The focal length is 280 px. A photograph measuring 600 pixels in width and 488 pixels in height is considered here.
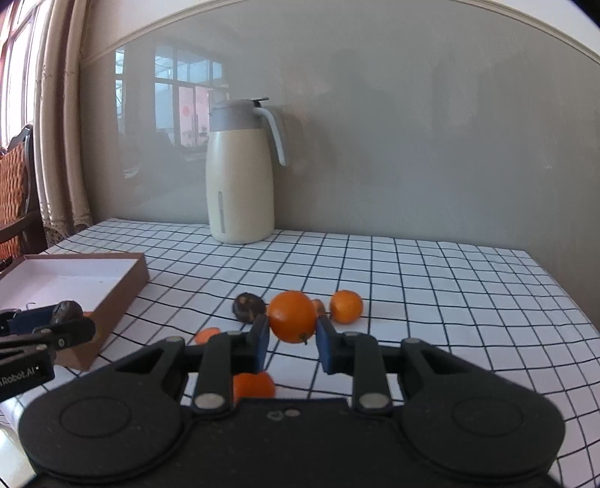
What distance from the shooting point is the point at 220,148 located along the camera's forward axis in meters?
0.464

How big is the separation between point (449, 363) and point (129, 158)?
82.6 centimetres

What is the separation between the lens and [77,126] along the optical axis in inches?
23.82

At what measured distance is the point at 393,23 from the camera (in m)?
0.385

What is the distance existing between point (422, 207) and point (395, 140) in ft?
0.479

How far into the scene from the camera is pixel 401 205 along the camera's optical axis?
53.4cm

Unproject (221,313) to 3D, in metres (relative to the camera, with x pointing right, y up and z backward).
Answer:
(-0.090, -0.073, -0.334)

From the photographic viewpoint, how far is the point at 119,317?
0.999 feet

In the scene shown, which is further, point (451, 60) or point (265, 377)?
point (451, 60)

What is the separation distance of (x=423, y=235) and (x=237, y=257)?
0.379m

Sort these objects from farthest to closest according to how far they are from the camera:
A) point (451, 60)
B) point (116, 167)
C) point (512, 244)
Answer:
point (116, 167)
point (512, 244)
point (451, 60)

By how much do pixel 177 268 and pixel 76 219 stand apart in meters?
0.567

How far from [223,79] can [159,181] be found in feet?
1.008

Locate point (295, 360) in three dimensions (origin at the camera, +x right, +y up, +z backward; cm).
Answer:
(0.1, -10.5, -26.3)

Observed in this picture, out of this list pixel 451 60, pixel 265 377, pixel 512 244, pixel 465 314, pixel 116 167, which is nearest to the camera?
pixel 265 377

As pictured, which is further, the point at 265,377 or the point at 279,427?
the point at 265,377

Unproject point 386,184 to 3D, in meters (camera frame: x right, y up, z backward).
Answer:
(0.184, 0.141, -0.525)

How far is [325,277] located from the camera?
41.1cm

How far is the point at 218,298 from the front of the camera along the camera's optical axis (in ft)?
1.191

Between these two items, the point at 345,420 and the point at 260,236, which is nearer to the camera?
the point at 345,420

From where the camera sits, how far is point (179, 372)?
7.8 cm

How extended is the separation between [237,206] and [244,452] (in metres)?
0.478

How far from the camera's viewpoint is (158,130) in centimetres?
59.7
